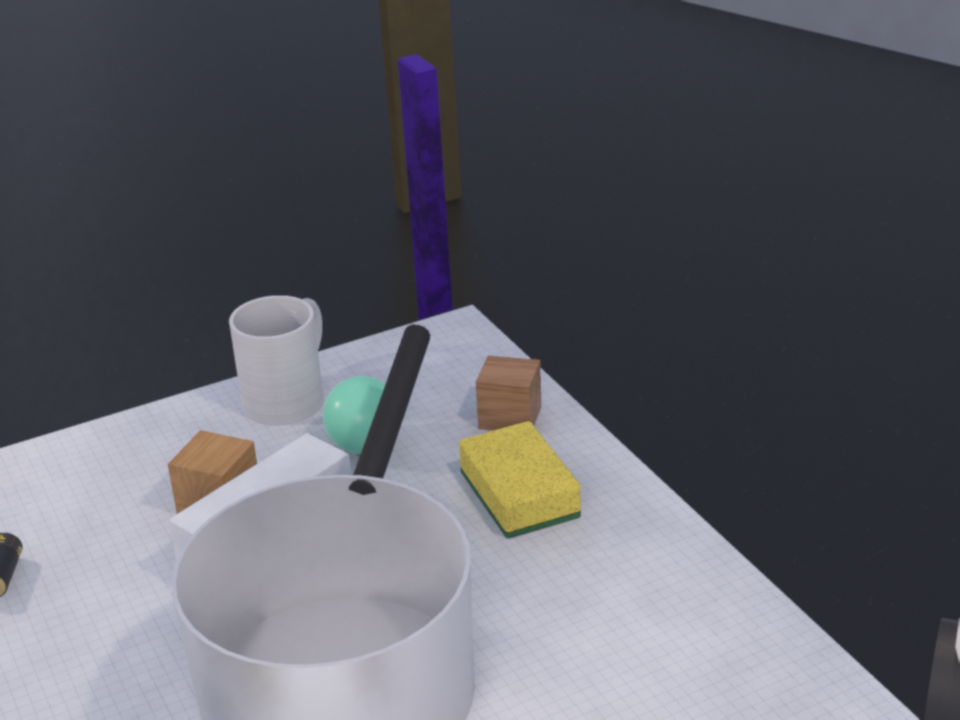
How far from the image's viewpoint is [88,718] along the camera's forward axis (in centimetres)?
110.4

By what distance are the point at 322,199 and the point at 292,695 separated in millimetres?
2595

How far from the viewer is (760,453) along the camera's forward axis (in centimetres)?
261.6

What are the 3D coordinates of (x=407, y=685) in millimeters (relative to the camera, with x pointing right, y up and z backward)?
(-46, -208, -1005)

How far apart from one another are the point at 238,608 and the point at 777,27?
343.8 cm

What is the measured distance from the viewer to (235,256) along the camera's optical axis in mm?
3298

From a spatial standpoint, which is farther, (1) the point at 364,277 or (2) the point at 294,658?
(1) the point at 364,277

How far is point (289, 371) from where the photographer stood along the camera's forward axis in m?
1.376

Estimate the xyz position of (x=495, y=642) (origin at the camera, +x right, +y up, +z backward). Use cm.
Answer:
(1.1, -20.6, -115.0)

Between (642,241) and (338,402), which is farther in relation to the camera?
(642,241)

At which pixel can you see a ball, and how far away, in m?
(351,411), 1.318 m

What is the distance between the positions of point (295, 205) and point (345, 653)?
2431mm

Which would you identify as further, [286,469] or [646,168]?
[646,168]

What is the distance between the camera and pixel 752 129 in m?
3.711

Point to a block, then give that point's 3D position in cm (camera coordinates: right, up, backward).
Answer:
[208, 466], at (-21.8, -8.6, -126.6)

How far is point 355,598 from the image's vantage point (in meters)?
1.193

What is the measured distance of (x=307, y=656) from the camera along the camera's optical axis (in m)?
1.141

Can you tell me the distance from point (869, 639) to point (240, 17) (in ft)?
9.730

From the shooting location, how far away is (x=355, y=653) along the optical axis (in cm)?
114.1
